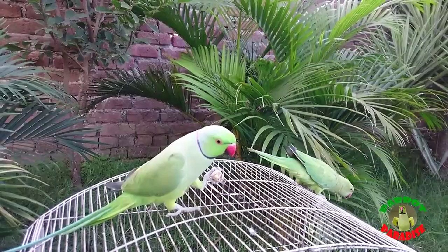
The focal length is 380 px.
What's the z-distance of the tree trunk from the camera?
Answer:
Close to 193 cm.
